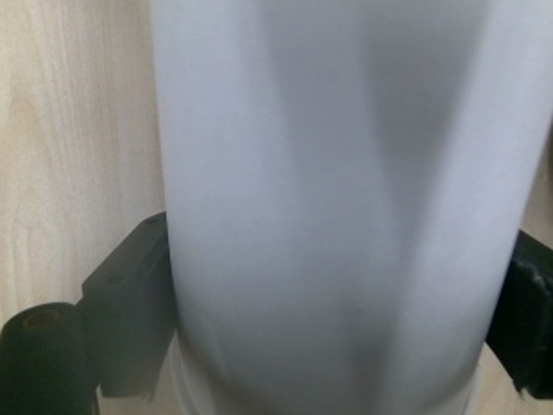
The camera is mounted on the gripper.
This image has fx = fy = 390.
<question>How far away from the viewer does the point at (72, 110) sit?</question>
<answer>152 mm</answer>
<question>What is the Euclidean distance between the point at (439, 90) and the cup @ (326, 199)?</question>
<answer>18 mm</answer>
<question>From the camera, how far is the point at (158, 258)?</question>
<answer>71 mm</answer>
<question>Report the depth value at the cup @ (326, 199).</question>
<answer>49 mm</answer>
<question>If I'm looking through this camera, how far away is the point at (439, 90)?</question>
<answer>45 mm</answer>
